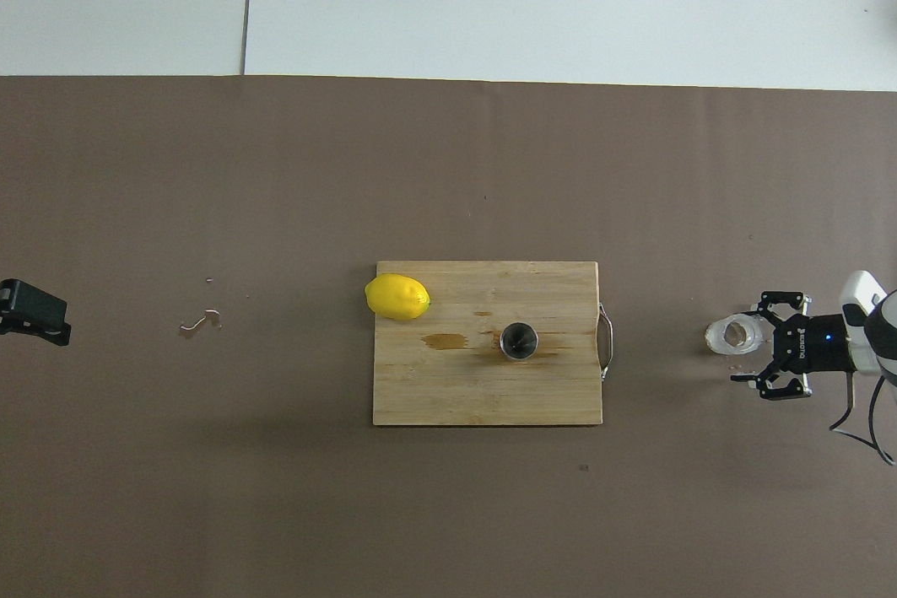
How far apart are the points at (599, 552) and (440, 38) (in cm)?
83.2
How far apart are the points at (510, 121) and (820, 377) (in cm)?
61.4
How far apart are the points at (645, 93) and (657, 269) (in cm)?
29.0
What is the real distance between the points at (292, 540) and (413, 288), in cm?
40.0
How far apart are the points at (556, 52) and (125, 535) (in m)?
0.975
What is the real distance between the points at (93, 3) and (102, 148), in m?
0.255
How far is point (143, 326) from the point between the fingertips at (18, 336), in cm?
30.8
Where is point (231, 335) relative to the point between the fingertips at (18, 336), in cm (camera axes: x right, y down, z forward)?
7.5, 1.6, 30.2
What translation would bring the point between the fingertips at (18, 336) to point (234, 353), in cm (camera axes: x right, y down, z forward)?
8.0, 4.3, 29.9
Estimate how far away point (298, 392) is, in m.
0.857
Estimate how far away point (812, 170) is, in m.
0.920
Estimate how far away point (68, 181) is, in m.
0.898
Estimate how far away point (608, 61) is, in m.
0.941
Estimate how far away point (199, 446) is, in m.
0.841
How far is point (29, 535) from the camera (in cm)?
82.0
